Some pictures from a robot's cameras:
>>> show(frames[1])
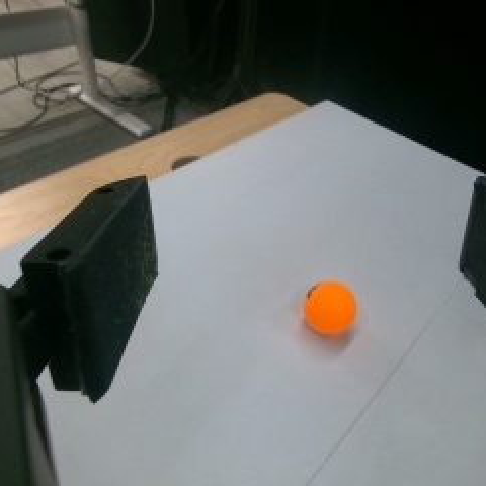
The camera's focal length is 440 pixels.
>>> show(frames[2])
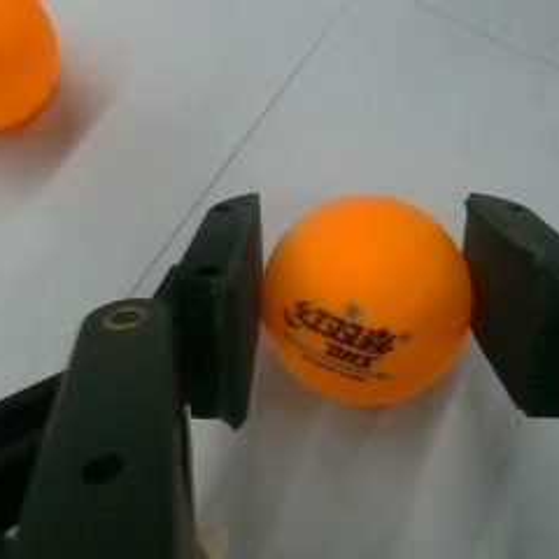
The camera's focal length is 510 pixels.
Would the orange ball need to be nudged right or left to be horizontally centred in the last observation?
left

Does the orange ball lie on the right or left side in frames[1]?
right

